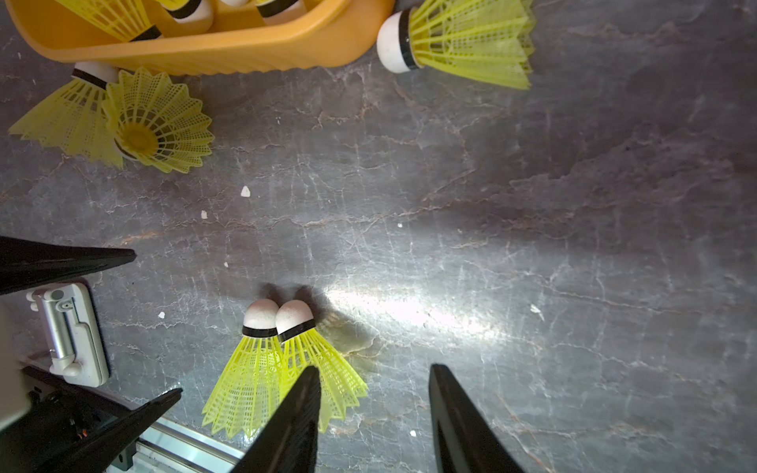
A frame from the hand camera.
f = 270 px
### How far laterally do the gripper fingers have to travel to be aligned with the corner shuttlecock at column 243, row 403 in centimeters? No need to be exact. Answer in JSON. Positive means right.
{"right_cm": -9}

### What's the along-axis gap between the gripper tips and the corner shuttlecock at column 243, row 403 in centimeters? No need to be exact. Answer in JSON.
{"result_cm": 5}

